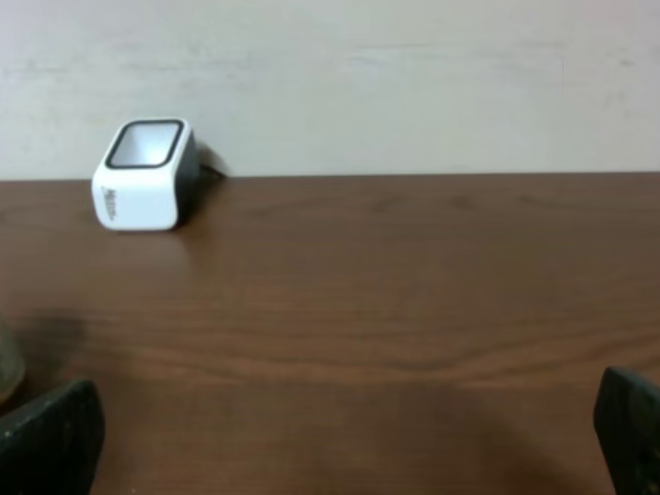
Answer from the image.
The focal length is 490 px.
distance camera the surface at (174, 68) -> Looks like 56.6 cm.
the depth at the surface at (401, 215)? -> That's 51.0 cm.
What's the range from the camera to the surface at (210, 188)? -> It's 59.9 cm away.
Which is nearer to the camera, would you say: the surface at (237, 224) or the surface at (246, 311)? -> The surface at (246, 311) is nearer.
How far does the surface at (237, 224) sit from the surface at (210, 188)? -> They're about 10.8 cm apart.
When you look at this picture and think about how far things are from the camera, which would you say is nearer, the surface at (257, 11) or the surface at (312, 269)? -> The surface at (312, 269), by the look of it.
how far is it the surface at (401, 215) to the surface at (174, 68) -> Around 31.5 cm.
